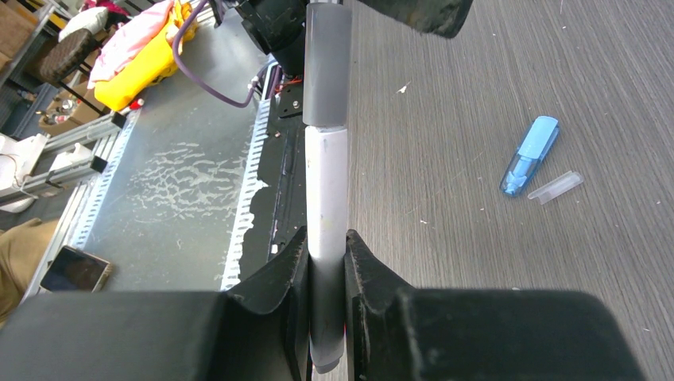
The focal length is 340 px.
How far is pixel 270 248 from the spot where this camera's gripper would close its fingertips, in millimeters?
284

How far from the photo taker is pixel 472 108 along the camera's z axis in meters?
0.388

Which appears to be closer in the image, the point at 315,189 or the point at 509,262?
the point at 315,189

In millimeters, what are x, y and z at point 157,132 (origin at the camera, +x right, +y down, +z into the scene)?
(-342, -122, 669)

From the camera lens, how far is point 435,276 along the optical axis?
1.058 ft

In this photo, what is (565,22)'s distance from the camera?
1.266 ft

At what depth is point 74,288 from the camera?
0.538 m

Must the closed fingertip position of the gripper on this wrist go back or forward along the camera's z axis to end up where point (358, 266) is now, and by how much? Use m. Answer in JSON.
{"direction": "back", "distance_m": 0.051}

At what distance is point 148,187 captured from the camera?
0.594m

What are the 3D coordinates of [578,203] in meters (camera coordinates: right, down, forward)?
(0.215, 0.008, 0.298)

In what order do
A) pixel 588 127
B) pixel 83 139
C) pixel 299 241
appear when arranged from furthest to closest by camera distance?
pixel 83 139, pixel 588 127, pixel 299 241

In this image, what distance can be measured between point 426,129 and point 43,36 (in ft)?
14.519

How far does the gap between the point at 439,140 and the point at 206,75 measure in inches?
20.37

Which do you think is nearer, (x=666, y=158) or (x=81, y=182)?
(x=666, y=158)

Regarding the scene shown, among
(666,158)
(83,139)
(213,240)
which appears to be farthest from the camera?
(83,139)

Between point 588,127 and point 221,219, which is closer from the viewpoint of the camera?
point 588,127

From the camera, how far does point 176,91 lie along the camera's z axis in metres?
0.709

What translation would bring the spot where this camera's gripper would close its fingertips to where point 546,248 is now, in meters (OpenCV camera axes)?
(0.186, 0.029, 0.143)

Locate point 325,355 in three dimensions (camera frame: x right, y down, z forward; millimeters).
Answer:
(-2, 52, 110)

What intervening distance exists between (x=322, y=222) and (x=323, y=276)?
0.018 metres

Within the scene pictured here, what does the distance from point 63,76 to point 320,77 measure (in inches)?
89.17

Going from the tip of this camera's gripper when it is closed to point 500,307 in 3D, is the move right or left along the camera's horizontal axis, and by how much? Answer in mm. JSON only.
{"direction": "right", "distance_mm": 19}

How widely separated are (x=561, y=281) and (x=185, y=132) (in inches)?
23.57

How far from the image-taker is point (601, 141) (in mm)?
312

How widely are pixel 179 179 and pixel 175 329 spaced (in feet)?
1.921

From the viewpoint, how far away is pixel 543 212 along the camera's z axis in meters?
0.307

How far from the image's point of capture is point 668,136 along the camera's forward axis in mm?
292
